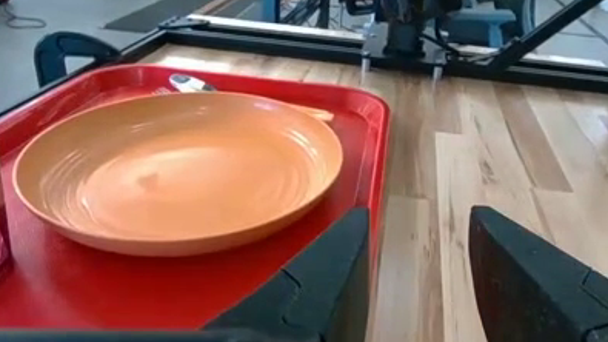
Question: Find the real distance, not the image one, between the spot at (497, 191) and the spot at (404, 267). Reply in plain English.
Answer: That's roughly 149mm.

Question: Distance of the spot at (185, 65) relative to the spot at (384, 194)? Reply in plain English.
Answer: Roughly 405mm.

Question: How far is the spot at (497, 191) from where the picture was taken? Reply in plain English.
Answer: It's roughly 449mm from the lens.

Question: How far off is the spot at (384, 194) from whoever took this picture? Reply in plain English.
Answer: Somewhere near 440mm.

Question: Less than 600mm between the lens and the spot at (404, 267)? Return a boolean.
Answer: true

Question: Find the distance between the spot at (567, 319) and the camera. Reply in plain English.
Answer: Roughly 60mm from the viewpoint.

